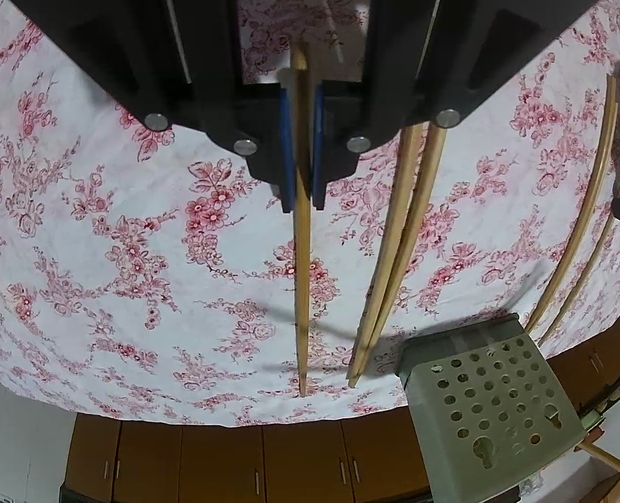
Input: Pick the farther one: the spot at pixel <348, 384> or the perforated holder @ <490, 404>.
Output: spot at pixel <348, 384>
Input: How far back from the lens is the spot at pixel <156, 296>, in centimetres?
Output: 16.3
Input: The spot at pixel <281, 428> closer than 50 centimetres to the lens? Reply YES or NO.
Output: NO
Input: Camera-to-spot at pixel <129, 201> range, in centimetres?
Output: 12.3
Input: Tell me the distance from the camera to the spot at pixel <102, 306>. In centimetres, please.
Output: 16.2
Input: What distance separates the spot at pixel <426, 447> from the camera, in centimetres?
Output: 16.8
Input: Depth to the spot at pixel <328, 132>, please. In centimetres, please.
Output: 7.9
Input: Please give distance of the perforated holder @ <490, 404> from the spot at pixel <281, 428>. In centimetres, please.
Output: 128.3
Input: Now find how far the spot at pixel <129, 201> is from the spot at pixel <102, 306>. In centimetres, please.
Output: 9.3
